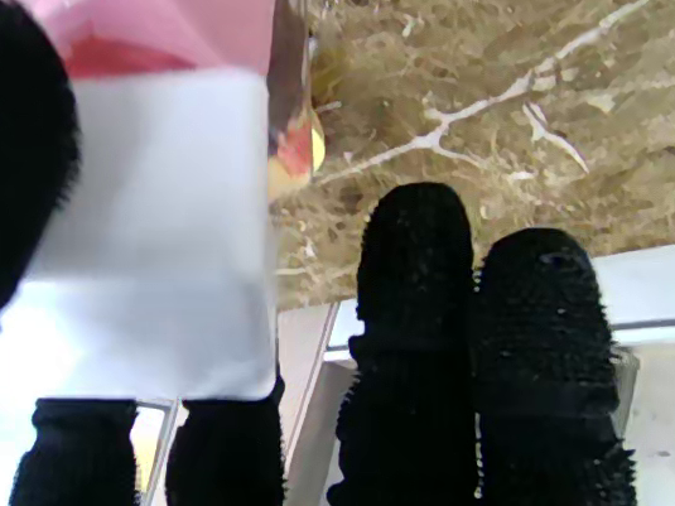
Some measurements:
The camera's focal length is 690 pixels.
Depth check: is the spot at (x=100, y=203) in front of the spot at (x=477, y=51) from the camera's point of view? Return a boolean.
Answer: true
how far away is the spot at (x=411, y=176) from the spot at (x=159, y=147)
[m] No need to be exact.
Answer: About 0.45 metres, straight-line.
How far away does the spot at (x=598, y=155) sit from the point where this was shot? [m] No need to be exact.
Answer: I'd say 0.48 metres.
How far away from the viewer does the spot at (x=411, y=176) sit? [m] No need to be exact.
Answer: It's roughly 0.53 metres from the lens.
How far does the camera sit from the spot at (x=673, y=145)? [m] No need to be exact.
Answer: Its depth is about 0.47 metres.
